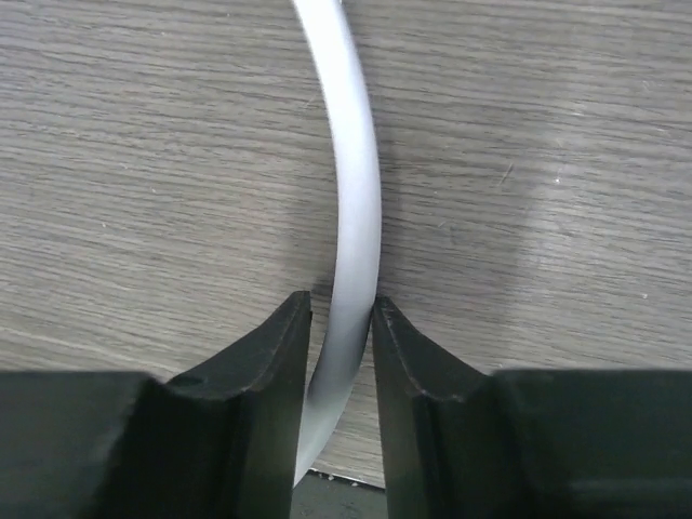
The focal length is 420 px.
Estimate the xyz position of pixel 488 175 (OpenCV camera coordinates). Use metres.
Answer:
(0.046, -0.027, 0.139)

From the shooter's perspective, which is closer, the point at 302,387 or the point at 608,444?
the point at 608,444

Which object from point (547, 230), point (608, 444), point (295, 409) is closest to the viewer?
point (608, 444)

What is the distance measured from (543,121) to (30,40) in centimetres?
18.6

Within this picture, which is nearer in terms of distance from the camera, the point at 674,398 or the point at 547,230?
the point at 674,398

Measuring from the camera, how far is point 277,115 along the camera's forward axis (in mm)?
147

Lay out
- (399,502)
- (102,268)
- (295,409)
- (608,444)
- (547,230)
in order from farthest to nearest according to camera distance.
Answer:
1. (102,268)
2. (547,230)
3. (295,409)
4. (399,502)
5. (608,444)

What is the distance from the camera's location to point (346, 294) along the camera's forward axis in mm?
136

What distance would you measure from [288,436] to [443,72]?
0.12 meters

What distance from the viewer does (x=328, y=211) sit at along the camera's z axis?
15.0 centimetres

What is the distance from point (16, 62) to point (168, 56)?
63 millimetres

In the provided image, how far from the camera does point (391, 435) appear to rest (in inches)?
3.62

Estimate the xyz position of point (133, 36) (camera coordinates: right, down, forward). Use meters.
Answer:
(-0.077, -0.080, 0.151)

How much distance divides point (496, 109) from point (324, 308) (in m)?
0.09

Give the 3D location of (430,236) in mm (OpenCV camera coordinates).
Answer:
(29, -8, 145)

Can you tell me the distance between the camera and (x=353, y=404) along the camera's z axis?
0.16m

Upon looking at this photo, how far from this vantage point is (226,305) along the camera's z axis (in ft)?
0.53

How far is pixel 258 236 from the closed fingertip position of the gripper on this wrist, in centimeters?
4.0

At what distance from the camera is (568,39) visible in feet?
0.42

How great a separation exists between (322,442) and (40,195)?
0.15 metres

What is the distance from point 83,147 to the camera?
16.1 centimetres

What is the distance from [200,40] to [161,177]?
51mm

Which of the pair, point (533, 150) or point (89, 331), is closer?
point (533, 150)

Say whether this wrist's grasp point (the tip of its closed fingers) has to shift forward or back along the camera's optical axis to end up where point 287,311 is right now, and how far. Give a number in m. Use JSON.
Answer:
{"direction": "back", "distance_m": 0.023}

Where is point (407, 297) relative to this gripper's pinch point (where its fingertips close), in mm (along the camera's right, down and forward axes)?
(24, -4, 1)

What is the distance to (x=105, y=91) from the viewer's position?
15.6 cm

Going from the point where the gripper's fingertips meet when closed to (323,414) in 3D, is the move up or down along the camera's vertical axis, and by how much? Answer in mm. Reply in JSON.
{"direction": "down", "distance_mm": 35}
